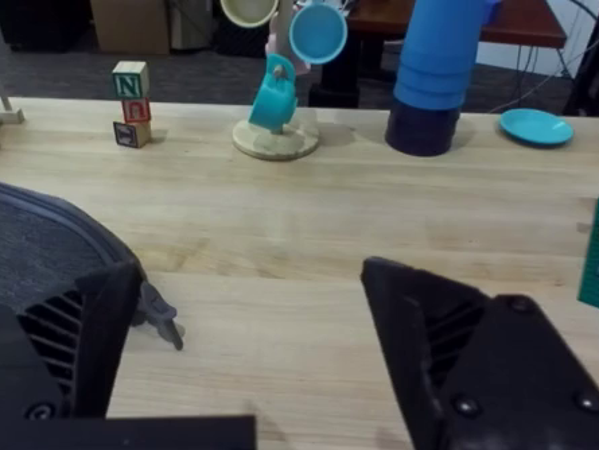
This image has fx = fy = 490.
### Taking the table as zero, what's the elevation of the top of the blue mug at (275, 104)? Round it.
Approx. 10cm.

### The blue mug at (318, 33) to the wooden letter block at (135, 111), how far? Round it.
Approx. 21cm.

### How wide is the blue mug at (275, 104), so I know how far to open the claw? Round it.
Approx. 4cm.

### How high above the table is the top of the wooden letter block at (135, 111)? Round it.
Approx. 5cm.

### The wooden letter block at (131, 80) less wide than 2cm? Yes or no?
No.

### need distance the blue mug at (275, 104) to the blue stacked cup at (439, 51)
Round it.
Approx. 17cm.

